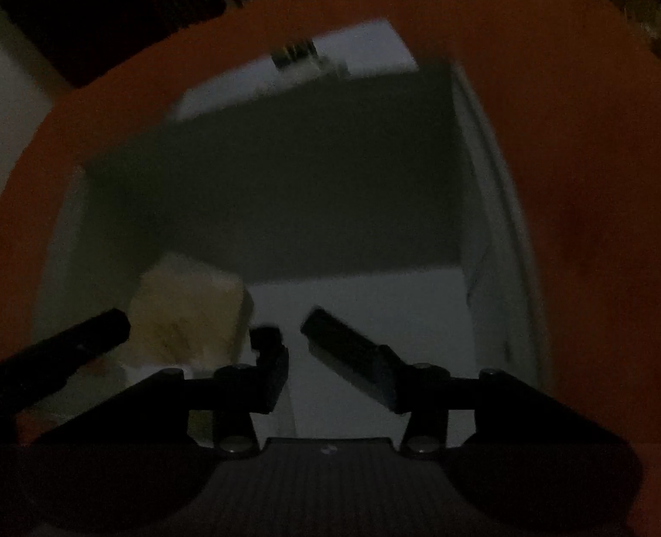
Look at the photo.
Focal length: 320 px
Operator: Give a pixel on the white open box, and its distance along the optical axis in mm.
Robot: (494, 181), 137 millimeters
Operator: Estimate the camera's range to the spot at (350, 427). Answer in a sentence.
Robot: That's 247 millimeters.
Operator: Does the orange cloth at (588, 159) or the spot at (602, 305) sit farther from the camera? Answer in a sentence.
Robot: The orange cloth at (588, 159) lies farther out.
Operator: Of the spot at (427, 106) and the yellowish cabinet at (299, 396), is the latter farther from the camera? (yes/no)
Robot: I can't find the yellowish cabinet in this picture.
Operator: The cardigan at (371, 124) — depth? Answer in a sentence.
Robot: I can't tell, because I don't see any cardigan.
